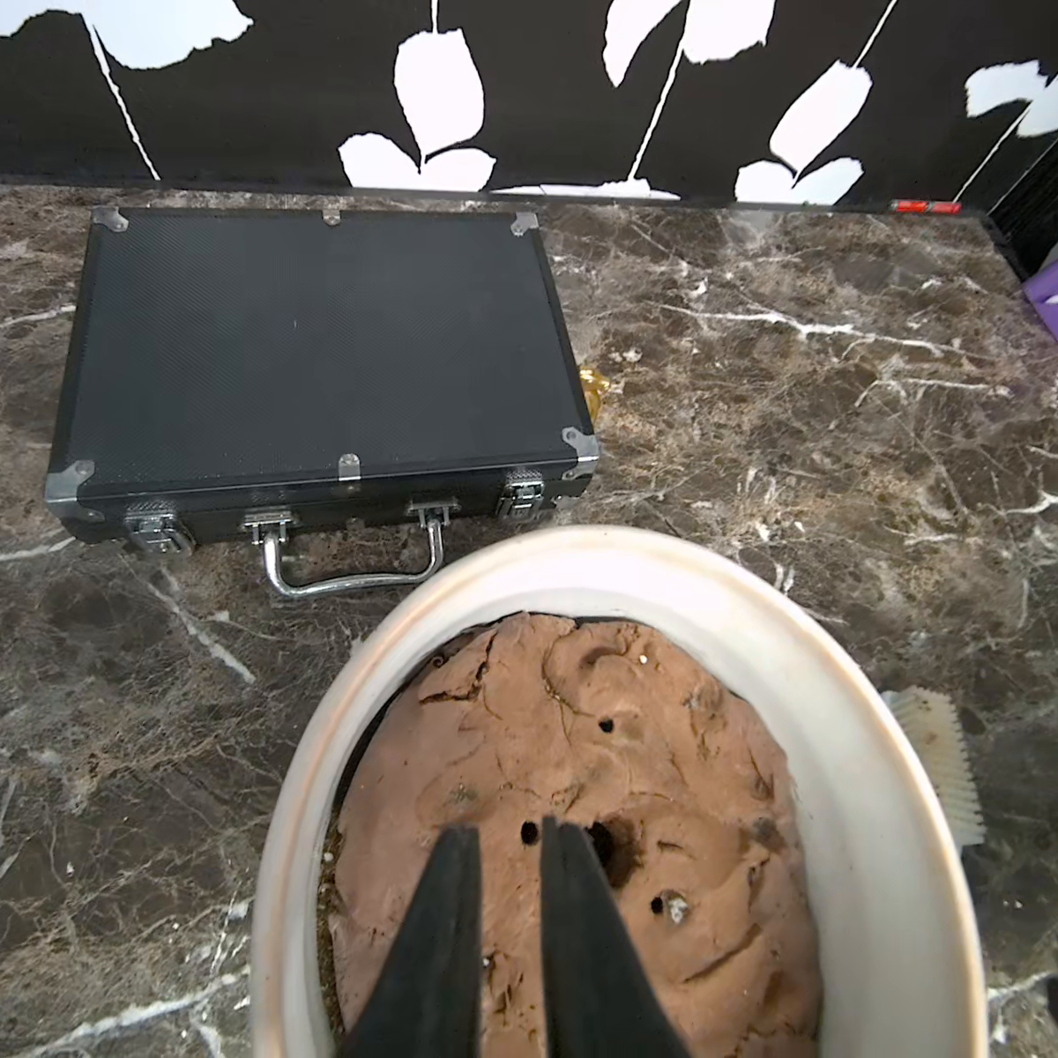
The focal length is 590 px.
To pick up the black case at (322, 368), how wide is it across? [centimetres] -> 20.7
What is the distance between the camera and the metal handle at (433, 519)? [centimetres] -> 36.8
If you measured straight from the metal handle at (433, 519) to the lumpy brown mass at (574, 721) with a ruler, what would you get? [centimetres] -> 17.4
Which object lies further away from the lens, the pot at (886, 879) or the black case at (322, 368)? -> black case
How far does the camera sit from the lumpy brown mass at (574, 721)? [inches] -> 8.9
